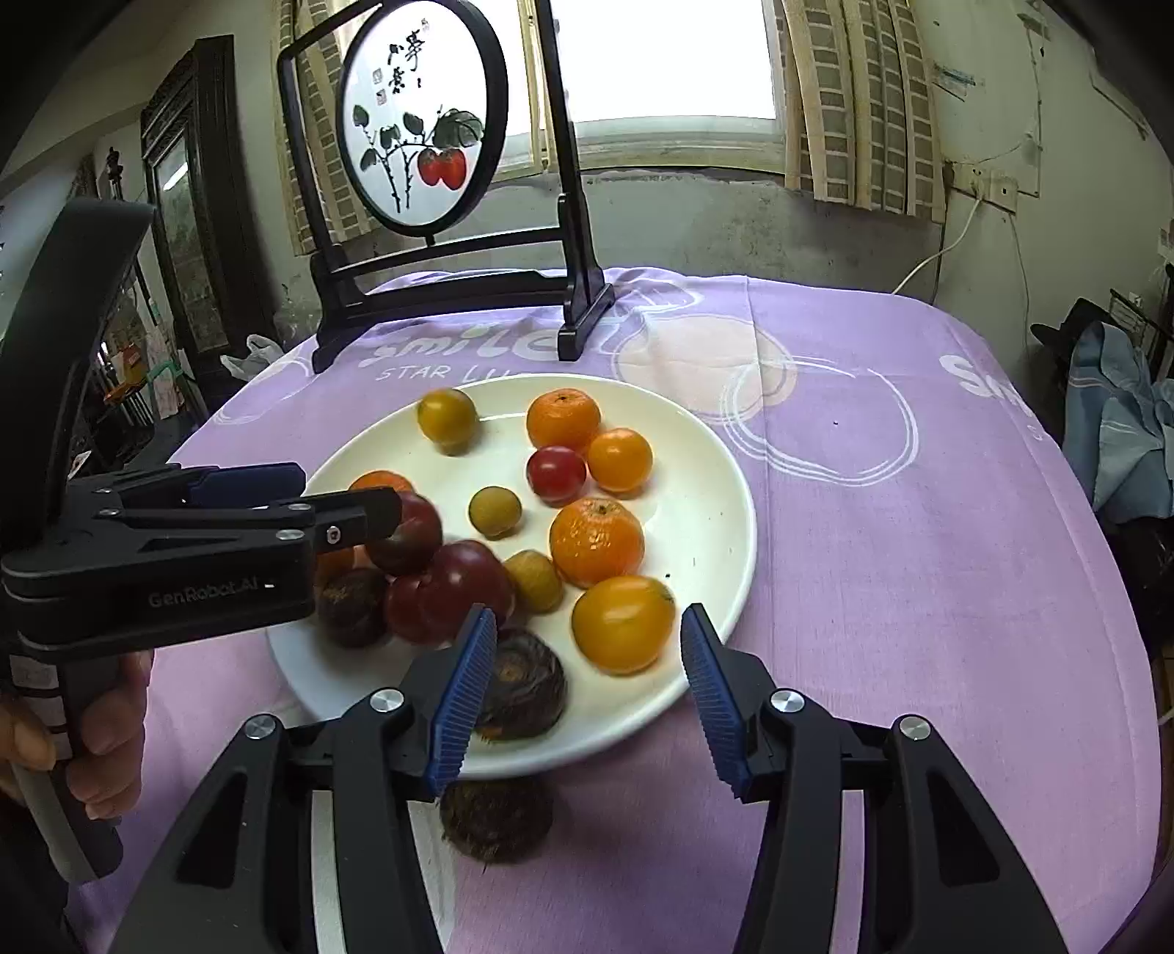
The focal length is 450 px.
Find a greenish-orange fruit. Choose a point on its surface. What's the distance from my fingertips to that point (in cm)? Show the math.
Where the fingertips would meet: pixel (593, 624), depth ≈ 12.9 cm
Greenish-orange fruit: pixel (446, 417), depth ≈ 27.0 cm
Ahead = object depth - fingertip depth = 27.0 - 12.9 = 14.1 cm
Right of the fingertips ≈ -9.0 cm
Down from the fingertips ≈ -8.8 cm
Total distance = sqrt(ahead^2 + right^2 + down^2) = sqrt(14.1^2 + (-9.0)^2 + (-8.8)^2) = 18.9 cm
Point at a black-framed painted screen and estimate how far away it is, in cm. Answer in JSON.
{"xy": [441, 191], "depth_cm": 35.9}
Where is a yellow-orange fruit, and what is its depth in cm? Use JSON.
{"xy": [622, 622], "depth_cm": 16.2}
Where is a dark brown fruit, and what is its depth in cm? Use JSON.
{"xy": [496, 819], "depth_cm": 12.3}
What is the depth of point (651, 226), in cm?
89.2
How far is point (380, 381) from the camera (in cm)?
39.9
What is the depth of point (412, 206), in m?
0.39
